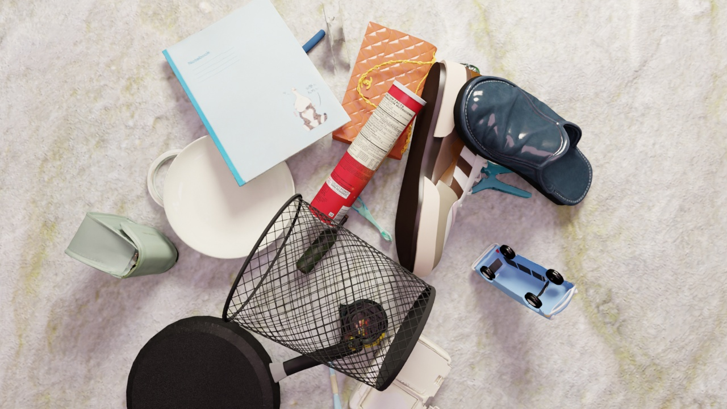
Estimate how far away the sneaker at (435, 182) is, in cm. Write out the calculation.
Edge pixels: (465, 65), (418, 276)
True size across the view ≈ 29.7 cm
Apparent size = √((465 − 418)² + (276 − 65)²) = 216 px
Focal length ≈ 520 px
Depth = focal length × true size / apparent size = 520 × 29.7 / 216 = 71.5 cm
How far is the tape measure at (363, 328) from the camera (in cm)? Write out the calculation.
Edge pixels: (361, 299), (360, 350)
True size across the view ≈ 7.4 cm
Apparent size = √((361 − 360)² + (350 − 299)²) = 51 px
Depth = focal length × true size / apparent size = 520 × 7.4 / 51 = 75.5 cm
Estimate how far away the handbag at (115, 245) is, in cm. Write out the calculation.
Edge pixels: (79, 227), (173, 266)
True size across the view ≈ 14.1 cm
Apparent size = √((173 − 79)² + (266 − 227)²) = 102 px
Depth = focal length × true size / apparent size = 520 × 14.1 / 102 = 71.9 cm
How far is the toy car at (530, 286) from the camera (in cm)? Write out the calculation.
Edge pixels: (482, 253), (568, 304)
True size across the view ≈ 13.6 cm
Apparent size = √((568 − 482)² + (304 − 253)²) = 100 px
Depth = focal length × true size / apparent size = 520 × 13.6 / 100 = 70.7 cm
